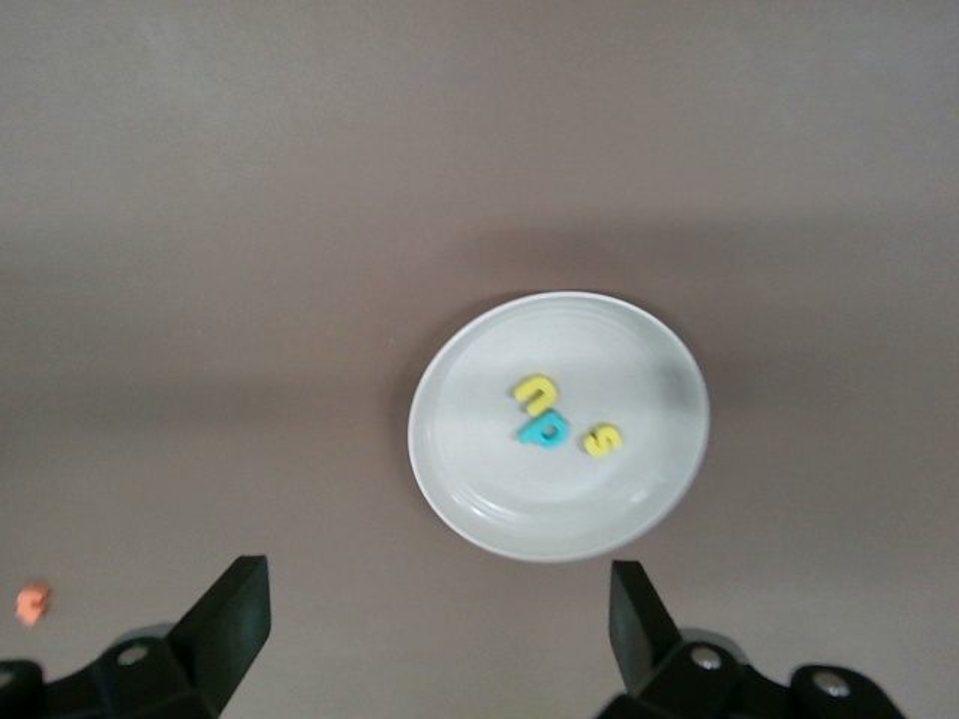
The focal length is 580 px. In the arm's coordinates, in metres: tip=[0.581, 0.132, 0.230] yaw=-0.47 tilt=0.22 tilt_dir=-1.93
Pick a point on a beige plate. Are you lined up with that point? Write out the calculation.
Beige plate: at (480, 478)
Spot straight below the gripper: (453, 349)
Gap right in the image ≈ 0.016 m
Gap up in the image ≈ -0.103 m
Image right, in the arm's axes = (cos(yaw), sin(yaw)) = (cos(-0.47), sin(-0.47)) = (0.892, -0.453)
Image up, in the arm's axes = (-sin(yaw), cos(yaw)) = (0.453, 0.892)
Move = gap right × image right + gap up × image up = 0.016 × (0.892, -0.453) + (-0.103) × (0.453, 0.892) = (-0.032, -0.099) m
New position = tip + move = (0.581, 0.132) + (-0.032, -0.099) = (0.549, 0.033) m
Length of the move = √((-0.032)² + (-0.099)²) = 0.104 m
Lined up (within 0.02 m)? 0.104 ≥ 0.02, so no
